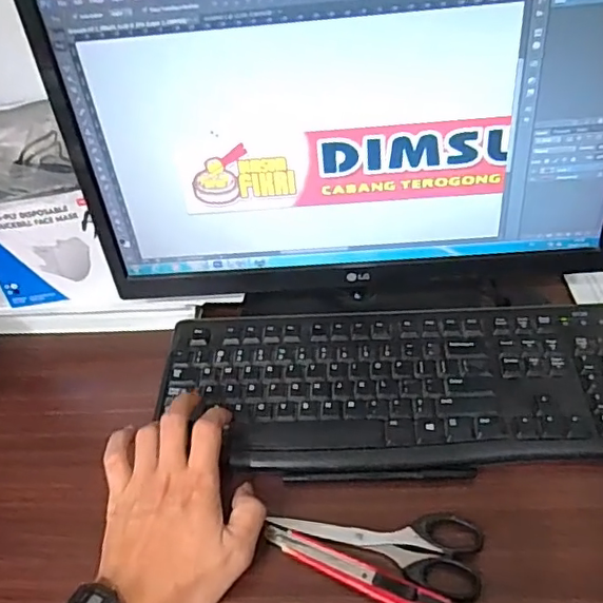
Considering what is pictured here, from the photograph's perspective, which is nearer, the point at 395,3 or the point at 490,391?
the point at 395,3

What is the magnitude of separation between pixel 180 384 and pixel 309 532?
174 mm

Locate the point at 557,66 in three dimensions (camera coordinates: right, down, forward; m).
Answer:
(0.180, -0.165, 0.412)

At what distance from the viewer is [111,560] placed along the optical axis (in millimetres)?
410

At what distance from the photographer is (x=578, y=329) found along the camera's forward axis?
530mm

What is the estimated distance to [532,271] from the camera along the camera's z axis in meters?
0.591

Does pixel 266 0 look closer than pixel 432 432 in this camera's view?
Yes

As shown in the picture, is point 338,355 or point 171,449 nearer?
point 171,449

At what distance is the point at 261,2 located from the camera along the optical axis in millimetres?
393

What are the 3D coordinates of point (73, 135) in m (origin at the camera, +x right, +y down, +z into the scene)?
(-0.174, -0.127, 0.453)

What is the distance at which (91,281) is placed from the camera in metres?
0.599

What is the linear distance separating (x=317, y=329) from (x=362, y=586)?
0.227m

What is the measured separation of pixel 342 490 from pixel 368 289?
0.221 m

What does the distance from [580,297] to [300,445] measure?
322mm

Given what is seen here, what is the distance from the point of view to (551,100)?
42.7 cm

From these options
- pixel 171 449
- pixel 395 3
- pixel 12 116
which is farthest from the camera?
pixel 12 116

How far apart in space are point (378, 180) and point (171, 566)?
0.316m

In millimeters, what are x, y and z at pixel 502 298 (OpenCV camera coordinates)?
(206, -3, 609)

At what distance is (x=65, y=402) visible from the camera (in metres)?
0.599

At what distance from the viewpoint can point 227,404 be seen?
51.5cm

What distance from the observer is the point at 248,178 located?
47.6cm

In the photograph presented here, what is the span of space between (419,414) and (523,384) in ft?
0.309

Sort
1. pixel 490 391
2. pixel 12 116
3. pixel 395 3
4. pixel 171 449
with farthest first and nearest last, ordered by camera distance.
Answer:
1. pixel 12 116
2. pixel 490 391
3. pixel 171 449
4. pixel 395 3
